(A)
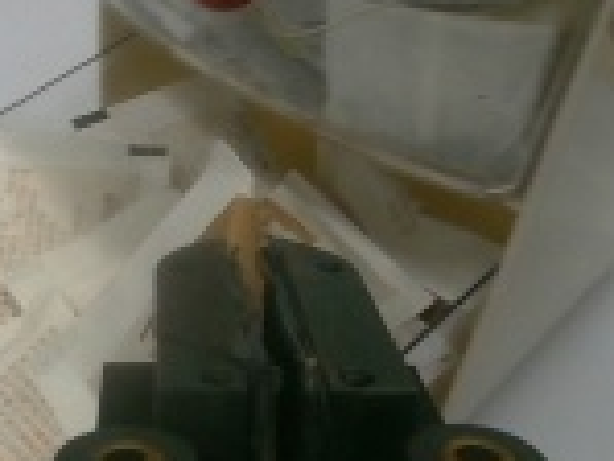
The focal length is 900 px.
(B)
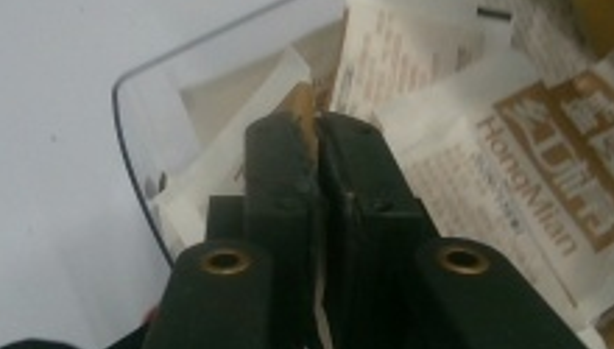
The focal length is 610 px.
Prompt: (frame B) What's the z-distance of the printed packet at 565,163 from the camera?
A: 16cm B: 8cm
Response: A

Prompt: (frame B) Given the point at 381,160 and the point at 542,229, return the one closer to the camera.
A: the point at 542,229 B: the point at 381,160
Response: B

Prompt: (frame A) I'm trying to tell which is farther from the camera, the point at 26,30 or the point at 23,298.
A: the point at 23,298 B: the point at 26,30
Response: B

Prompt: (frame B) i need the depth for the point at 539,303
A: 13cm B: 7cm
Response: B

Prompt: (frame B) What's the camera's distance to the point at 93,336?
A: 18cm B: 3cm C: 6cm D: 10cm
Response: A

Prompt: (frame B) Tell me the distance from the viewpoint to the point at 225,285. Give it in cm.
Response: 7cm

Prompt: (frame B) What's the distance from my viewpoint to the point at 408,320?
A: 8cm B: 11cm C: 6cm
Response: A

